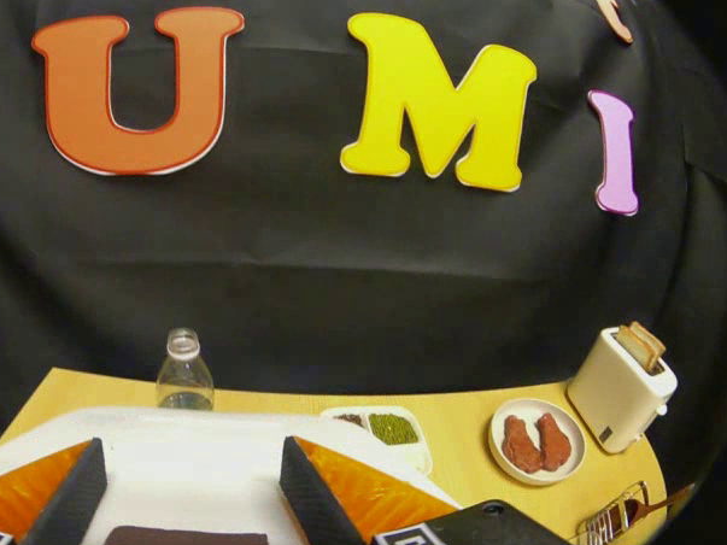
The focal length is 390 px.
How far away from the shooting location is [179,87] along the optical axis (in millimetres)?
414

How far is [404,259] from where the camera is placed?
615 mm

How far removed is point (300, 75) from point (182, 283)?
0.382 metres

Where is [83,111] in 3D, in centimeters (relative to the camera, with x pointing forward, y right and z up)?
(37.4, -34.6, 26.1)

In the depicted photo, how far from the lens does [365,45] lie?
46.3 cm

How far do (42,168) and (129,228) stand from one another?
6.66 inches

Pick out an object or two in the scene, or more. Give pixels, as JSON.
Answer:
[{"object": "wooden spoon", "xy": [664, 504]}, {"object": "white rice cooker", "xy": [188, 472]}, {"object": "clear bottle", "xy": [185, 371]}]

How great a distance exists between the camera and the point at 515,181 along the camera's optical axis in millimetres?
619

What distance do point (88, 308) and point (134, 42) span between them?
0.463 m

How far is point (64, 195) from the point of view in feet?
1.333

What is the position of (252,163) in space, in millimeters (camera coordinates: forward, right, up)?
(486, -140, 169)

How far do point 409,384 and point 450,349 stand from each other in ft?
0.362

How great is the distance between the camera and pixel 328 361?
65.1 centimetres

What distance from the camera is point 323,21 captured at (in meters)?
0.435

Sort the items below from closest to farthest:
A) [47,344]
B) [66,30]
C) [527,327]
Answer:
[66,30] → [47,344] → [527,327]

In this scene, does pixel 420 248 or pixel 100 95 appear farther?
pixel 420 248

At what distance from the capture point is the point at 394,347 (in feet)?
2.246

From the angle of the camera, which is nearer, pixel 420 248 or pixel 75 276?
pixel 75 276
